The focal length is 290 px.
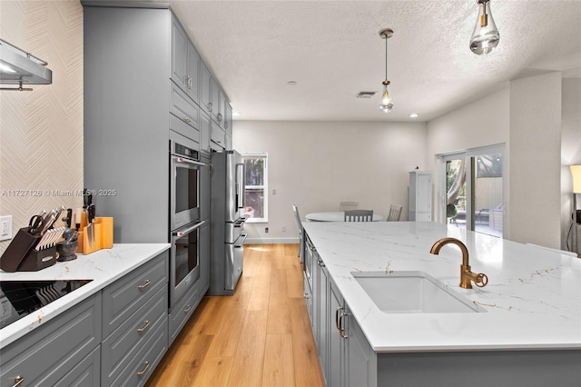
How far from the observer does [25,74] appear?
4.03 ft

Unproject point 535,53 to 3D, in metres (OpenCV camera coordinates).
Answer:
(2.58, -1.48, 3.03)

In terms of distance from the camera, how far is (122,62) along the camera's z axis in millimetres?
2018

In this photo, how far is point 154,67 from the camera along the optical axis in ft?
6.68

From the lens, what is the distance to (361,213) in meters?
4.07

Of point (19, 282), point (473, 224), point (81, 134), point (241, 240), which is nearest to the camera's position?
point (19, 282)

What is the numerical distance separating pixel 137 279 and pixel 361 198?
5.33m

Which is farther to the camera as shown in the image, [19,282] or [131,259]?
[131,259]

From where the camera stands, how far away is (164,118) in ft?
6.69

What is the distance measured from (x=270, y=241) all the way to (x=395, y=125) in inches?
147

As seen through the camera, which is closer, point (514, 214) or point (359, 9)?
point (359, 9)

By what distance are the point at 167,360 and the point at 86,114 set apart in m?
1.85

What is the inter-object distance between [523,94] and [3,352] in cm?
517

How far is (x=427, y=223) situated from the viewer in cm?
288

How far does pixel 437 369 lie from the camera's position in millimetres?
760

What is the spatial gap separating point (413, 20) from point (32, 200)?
3.02 meters

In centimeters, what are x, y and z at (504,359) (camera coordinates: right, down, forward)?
(56, 44, 76)

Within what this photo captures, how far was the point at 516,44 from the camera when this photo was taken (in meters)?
2.84

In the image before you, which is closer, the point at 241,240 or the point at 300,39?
the point at 300,39

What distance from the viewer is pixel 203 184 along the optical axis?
9.89ft

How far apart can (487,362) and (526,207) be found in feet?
13.0

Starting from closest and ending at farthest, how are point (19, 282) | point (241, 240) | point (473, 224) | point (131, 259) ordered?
point (19, 282)
point (131, 259)
point (241, 240)
point (473, 224)

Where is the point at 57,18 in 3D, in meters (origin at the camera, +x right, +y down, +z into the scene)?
(-1.47, -1.10, 1.82)
